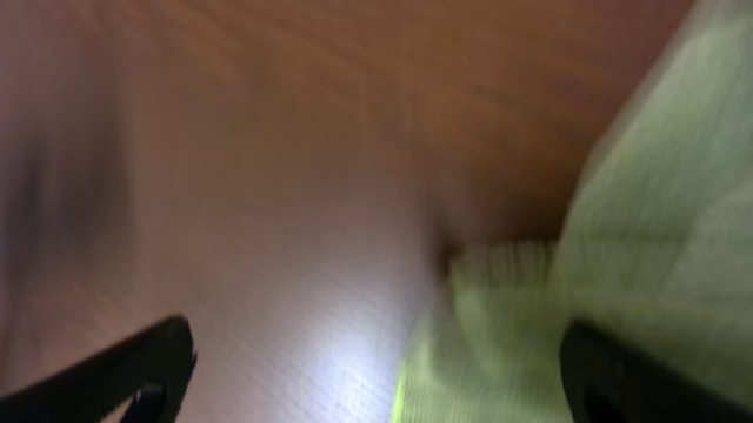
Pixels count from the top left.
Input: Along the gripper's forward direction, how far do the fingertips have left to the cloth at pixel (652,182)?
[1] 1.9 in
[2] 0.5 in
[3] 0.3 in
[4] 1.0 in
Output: 1
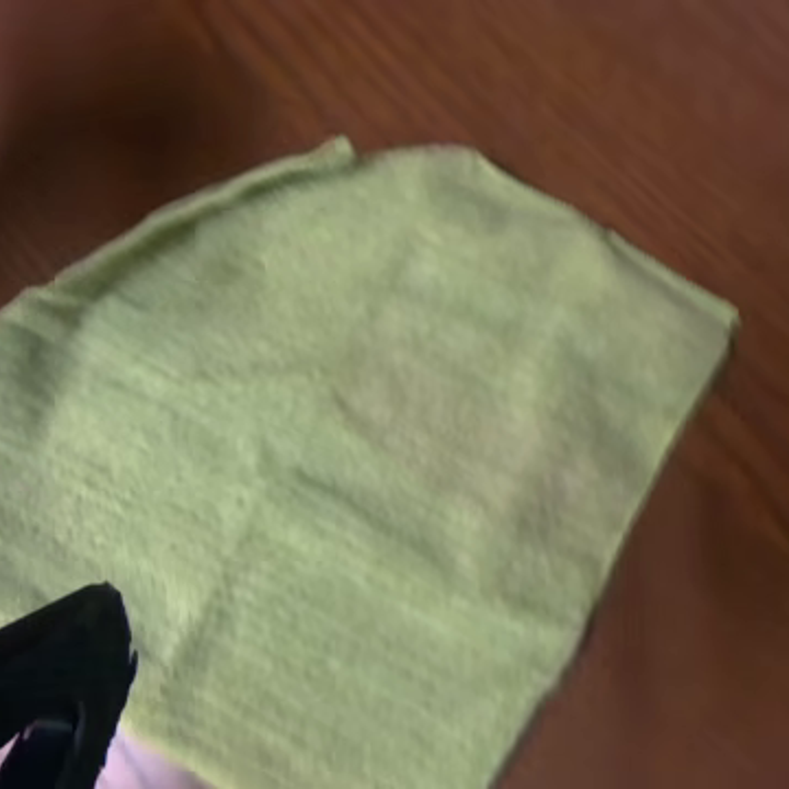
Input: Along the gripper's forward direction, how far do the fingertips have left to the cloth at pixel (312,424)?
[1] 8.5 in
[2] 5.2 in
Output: 1
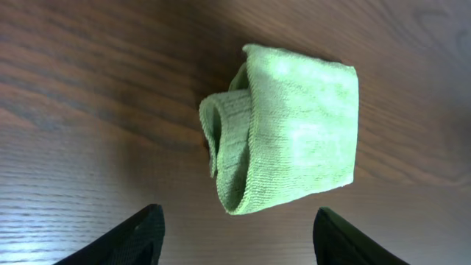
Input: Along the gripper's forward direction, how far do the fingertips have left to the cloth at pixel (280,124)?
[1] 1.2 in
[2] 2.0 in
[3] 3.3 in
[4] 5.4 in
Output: 3
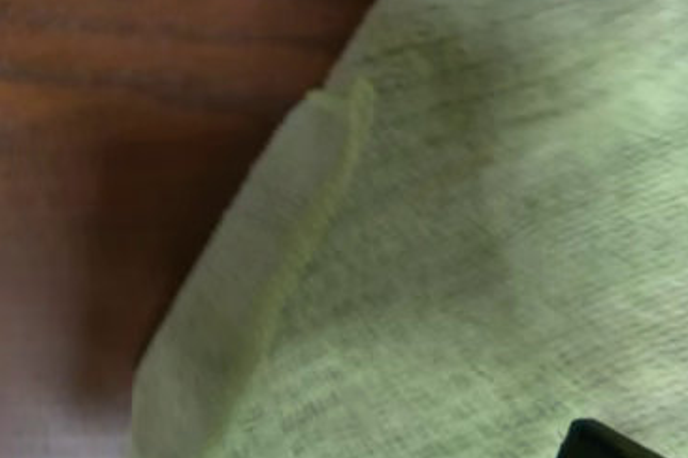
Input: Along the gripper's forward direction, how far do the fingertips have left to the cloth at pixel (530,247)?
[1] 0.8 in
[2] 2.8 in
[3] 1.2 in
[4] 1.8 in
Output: 2
